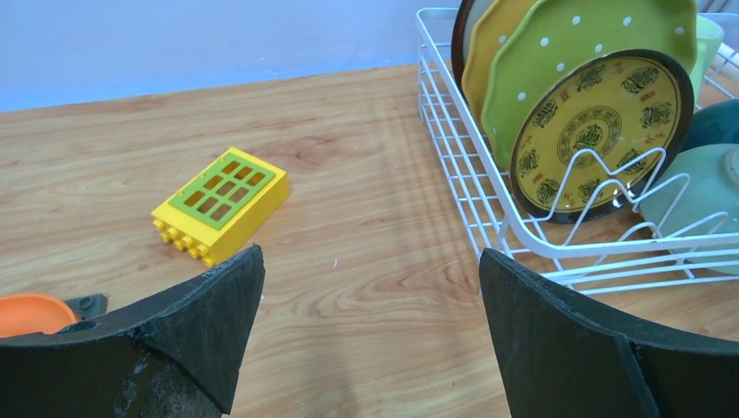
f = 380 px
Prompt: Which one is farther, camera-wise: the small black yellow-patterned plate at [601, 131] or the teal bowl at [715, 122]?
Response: the teal bowl

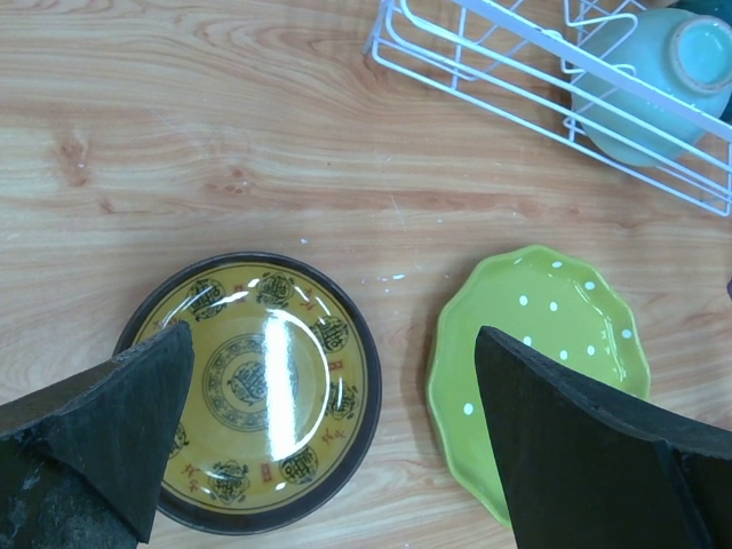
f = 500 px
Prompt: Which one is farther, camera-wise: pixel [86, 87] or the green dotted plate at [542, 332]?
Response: the green dotted plate at [542, 332]

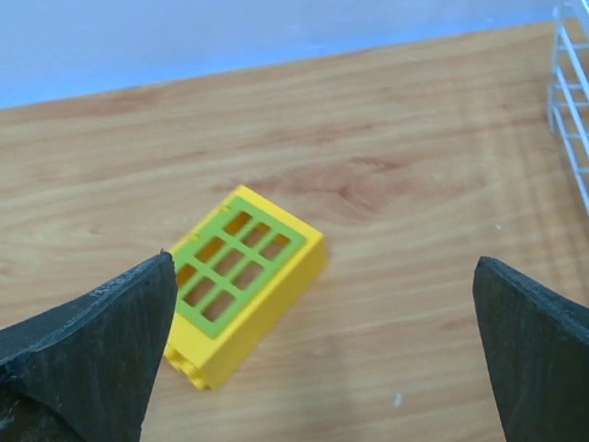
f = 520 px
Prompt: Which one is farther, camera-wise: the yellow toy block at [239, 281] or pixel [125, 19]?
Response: pixel [125, 19]

